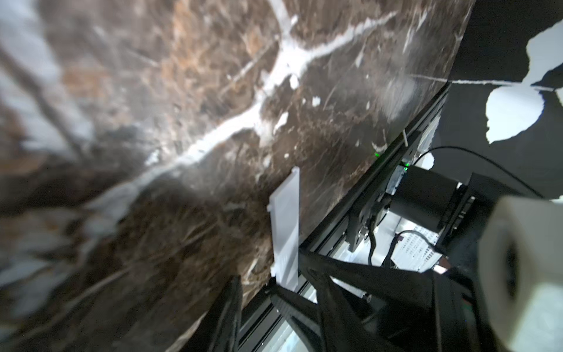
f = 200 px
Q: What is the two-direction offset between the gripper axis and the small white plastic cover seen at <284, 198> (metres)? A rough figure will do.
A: 0.00 meters to the right, then 0.03 meters up.
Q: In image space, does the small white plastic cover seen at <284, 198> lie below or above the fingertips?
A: Above.
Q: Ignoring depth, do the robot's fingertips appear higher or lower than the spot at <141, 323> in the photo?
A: Higher.
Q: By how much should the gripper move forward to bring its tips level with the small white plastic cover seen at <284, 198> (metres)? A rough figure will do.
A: 0.02 meters.
